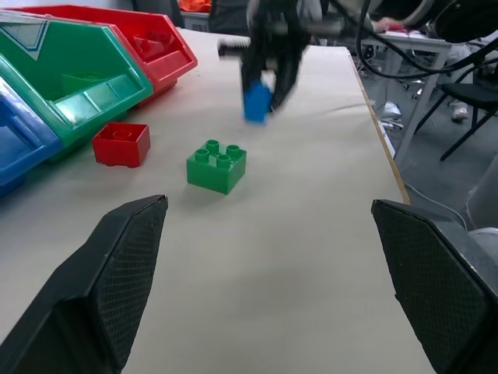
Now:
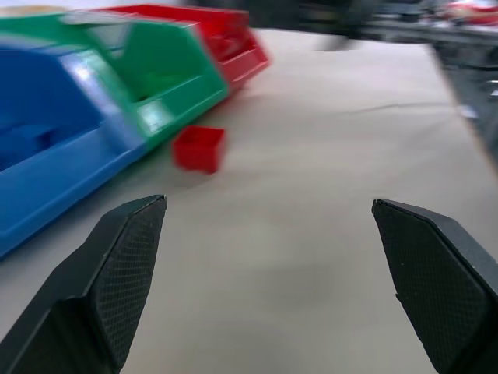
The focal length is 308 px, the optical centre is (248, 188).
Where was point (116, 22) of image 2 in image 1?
[30, 21]
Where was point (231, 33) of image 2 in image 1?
[156, 35]
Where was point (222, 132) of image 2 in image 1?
[145, 128]
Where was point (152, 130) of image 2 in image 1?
[70, 126]
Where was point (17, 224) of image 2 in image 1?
out of view
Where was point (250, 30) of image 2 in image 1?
[176, 32]
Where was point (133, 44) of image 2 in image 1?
[52, 44]
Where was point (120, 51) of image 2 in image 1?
[39, 51]
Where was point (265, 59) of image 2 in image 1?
[191, 59]
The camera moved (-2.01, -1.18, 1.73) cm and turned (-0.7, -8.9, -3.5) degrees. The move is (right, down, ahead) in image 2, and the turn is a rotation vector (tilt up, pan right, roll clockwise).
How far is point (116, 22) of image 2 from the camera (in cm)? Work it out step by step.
In image 1: (30, 21)
Lens distortion: small
Without the rotation = (30, 21) rotated by (0.7, 8.9, 3.5) degrees = (103, 20)
Shift in x = 103 - 116 = -13 px
Pixels from centre = 103 - 248 = -145 px
Depth = (focal length * move right - pixels from centre * move ahead) / shift = (308 * (-2.01) - (-145) * 1.73) / (-13) = (-619.08 - (-250.85)) / (-13) = -368.23 / (-13) = 28.3 cm
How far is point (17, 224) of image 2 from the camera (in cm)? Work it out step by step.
In image 1: out of view, so can't triangulate
Depth ~ 12.8 cm
